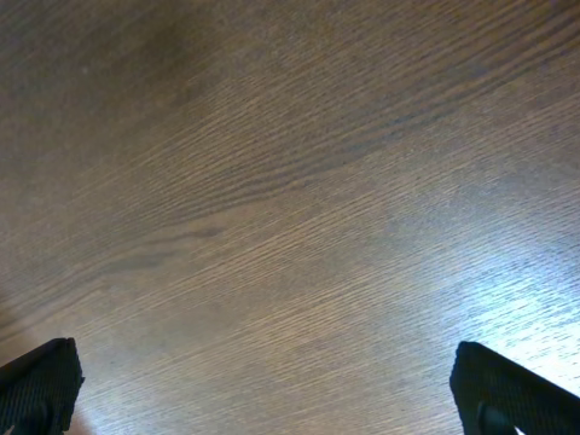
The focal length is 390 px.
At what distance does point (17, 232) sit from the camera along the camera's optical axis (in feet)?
0.939

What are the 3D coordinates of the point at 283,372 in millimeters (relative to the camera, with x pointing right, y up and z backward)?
(-5, -112, -284)

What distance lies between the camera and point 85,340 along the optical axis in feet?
0.974

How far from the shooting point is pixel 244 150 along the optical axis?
0.258 metres

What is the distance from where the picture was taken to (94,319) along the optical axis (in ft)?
0.960

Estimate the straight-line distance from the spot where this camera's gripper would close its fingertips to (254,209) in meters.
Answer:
0.175

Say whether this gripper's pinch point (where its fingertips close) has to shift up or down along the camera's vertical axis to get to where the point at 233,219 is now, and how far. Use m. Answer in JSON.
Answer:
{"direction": "up", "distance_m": 0.033}

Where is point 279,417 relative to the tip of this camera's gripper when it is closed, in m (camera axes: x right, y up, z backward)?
(-0.001, -0.114, -0.196)

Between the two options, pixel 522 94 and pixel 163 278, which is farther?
pixel 163 278

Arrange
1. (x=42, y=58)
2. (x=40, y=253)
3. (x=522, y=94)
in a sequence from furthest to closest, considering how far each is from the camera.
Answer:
1. (x=40, y=253)
2. (x=42, y=58)
3. (x=522, y=94)

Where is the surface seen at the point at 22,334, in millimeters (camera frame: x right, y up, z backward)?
(-218, -95, -302)

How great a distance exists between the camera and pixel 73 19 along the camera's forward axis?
25.3 centimetres

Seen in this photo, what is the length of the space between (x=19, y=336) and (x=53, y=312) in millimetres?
41

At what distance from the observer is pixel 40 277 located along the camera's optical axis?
0.291 meters

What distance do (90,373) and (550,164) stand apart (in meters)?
0.356

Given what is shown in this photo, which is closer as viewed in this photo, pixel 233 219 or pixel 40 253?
pixel 233 219

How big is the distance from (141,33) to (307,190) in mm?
151

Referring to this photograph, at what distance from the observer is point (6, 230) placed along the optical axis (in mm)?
287

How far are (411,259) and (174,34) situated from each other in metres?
0.212

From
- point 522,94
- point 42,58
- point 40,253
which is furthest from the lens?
point 40,253

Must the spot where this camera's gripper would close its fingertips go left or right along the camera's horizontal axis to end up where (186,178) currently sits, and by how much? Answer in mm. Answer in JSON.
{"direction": "left", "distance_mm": 64}

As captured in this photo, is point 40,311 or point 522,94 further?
point 40,311

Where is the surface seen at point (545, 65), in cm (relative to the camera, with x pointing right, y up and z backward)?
(14.5, 8.7, -23.2)

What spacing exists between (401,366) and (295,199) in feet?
0.445

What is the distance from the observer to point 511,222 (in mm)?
250

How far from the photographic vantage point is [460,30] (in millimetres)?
233
